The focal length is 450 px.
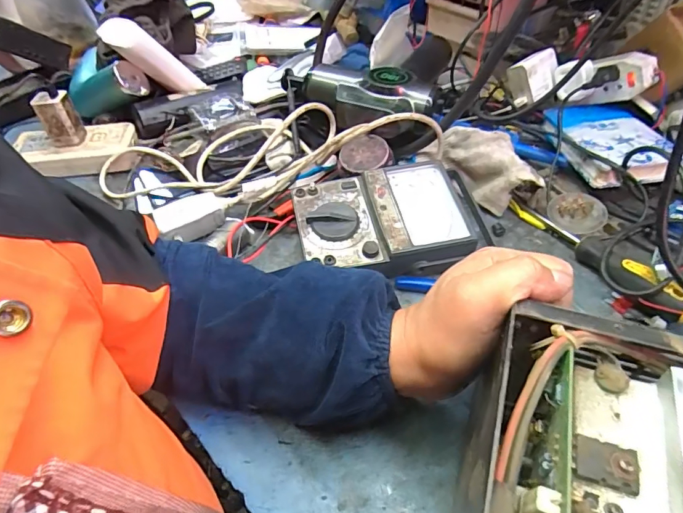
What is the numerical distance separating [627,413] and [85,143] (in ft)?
2.032

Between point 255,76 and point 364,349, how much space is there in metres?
0.516

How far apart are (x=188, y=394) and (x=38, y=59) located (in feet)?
2.007

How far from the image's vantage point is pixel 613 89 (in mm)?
555

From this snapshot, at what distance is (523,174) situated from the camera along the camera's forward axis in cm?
46.9

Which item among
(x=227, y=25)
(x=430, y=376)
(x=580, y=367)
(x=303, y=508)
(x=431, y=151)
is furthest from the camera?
(x=227, y=25)

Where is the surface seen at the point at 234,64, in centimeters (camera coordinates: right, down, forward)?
(-16.1, -28.9, 68.2)

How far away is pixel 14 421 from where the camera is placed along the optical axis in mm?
127

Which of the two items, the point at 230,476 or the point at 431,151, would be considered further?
the point at 431,151

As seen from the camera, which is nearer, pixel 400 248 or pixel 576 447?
pixel 576 447

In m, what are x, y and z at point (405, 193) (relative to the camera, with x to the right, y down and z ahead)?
(0.067, -0.065, 0.473)

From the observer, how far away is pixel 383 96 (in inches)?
20.74

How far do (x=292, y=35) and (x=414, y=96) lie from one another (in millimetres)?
349

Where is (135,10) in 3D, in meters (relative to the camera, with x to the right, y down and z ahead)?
(-0.255, -0.305, 0.563)

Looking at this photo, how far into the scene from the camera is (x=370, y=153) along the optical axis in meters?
0.505

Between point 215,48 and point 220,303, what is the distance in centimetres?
61.2

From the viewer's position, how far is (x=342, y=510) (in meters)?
0.308

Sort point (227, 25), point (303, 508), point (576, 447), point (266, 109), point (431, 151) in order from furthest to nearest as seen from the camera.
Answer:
point (227, 25) → point (266, 109) → point (431, 151) → point (303, 508) → point (576, 447)

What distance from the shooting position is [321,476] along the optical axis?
0.324m

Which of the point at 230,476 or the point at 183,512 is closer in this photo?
the point at 183,512

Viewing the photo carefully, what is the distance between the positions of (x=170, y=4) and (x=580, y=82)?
523mm

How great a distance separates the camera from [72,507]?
159 millimetres

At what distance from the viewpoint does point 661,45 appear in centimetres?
53.6
